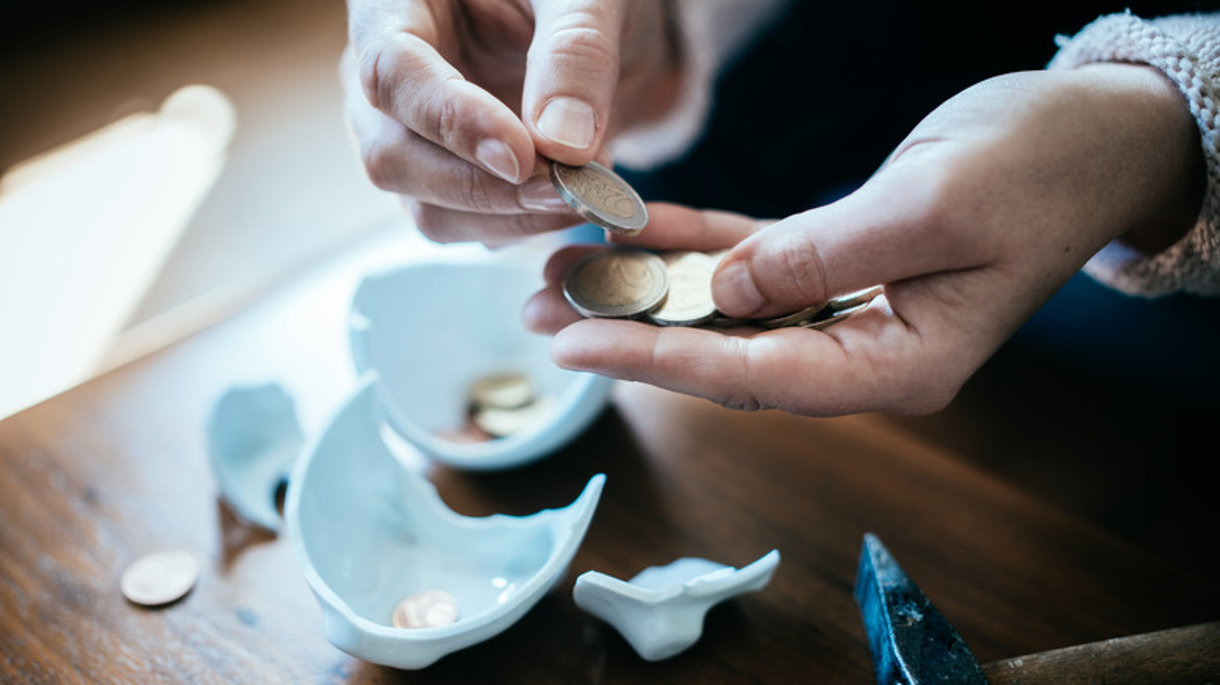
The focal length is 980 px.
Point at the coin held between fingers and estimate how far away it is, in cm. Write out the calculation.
Pixel: (599, 197)
Edges: (551, 166), (646, 224)
Apparent size = √((646 - 551)² + (224 - 166)²) = 111 px
Real size ≈ 2.5 cm
Distance from the camera = focal length · real size / apparent size = 980 · 2.5 / 111 = 22.1 cm
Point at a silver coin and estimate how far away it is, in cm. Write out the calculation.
Pixel: (617, 283)
Edges: (563, 288), (668, 277)
Apparent size = √((668 - 563)² + (288 - 277)²) = 106 px
Real size ≈ 2.6 cm
Distance from the camera = focal length · real size / apparent size = 980 · 2.6 / 106 = 24.0 cm
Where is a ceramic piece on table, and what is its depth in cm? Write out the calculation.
Pixel: (413, 545)
Edges: (288, 498), (541, 595)
Apparent size = √((541 - 288)² + (595 - 498)²) = 271 px
Real size ≈ 6.1 cm
Distance from the camera = focal length · real size / apparent size = 980 · 6.1 / 271 = 22.1 cm
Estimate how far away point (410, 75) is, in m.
0.22
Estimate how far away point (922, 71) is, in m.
0.32
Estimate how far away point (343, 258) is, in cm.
32.9
